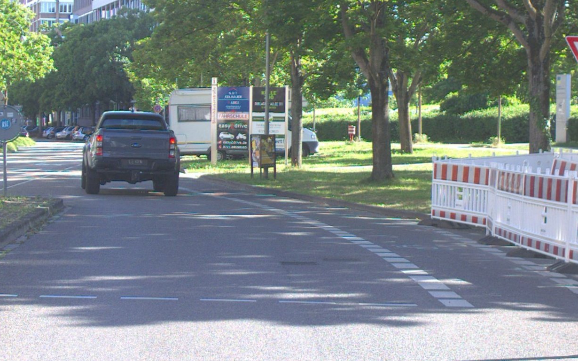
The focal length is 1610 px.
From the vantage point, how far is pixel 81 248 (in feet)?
61.9

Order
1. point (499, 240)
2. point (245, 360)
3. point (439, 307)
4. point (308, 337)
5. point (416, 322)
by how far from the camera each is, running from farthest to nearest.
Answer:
point (499, 240) → point (439, 307) → point (416, 322) → point (308, 337) → point (245, 360)

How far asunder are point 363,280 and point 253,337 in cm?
453

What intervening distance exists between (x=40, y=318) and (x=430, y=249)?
816cm

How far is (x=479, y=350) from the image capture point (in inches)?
439

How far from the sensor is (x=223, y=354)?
10782 millimetres

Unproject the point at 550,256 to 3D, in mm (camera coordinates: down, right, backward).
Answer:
(905, 3128, -19383)

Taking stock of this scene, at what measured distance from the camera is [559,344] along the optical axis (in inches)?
455

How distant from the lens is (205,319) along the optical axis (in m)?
12.5

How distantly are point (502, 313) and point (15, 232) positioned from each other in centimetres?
783

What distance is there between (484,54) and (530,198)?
29.7m

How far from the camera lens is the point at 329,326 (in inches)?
487

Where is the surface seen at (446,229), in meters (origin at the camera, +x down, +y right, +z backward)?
(0.72, 2.32, -23.76)

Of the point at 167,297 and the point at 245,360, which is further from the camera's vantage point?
the point at 167,297

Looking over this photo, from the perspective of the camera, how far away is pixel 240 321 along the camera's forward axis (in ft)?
41.1

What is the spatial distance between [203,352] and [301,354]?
0.66m

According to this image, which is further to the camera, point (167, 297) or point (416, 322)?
point (167, 297)

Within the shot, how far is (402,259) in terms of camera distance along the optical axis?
18386 millimetres

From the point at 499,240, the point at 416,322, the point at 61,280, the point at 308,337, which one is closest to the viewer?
the point at 308,337

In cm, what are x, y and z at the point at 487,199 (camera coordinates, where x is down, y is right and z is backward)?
(31, 324, -2640)

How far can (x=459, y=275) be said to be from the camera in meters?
16.7

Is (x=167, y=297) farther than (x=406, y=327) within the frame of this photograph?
Yes

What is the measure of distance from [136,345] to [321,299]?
351 centimetres
